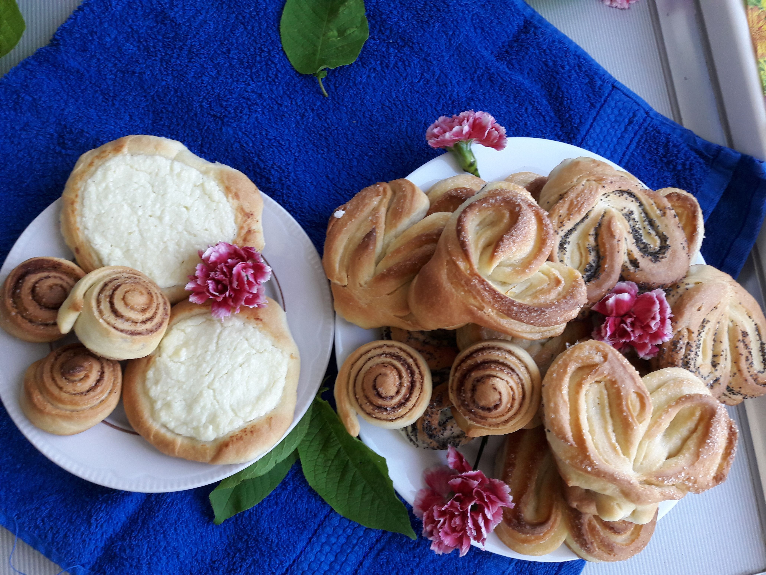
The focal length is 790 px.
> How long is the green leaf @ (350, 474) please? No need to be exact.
4 in.
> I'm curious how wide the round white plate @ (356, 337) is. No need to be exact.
9 in.
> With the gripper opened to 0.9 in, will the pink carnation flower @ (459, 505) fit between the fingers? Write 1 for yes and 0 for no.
0
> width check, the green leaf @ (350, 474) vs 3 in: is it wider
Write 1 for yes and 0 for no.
0
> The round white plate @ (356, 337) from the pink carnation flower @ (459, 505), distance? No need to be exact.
4 in.
